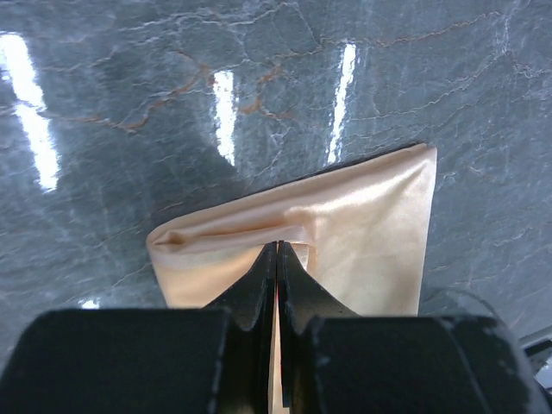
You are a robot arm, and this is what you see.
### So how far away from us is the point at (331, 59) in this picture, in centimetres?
Somewhere near 15.3 centimetres.

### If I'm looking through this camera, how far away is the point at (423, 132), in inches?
Roughly 7.7 inches from the viewpoint.

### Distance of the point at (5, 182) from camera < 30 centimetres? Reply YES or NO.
YES

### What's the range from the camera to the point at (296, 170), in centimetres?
Somewhere near 17.4 centimetres.

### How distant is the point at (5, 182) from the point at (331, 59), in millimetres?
Somewhere around 142 millimetres.

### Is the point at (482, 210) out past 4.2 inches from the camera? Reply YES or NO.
YES

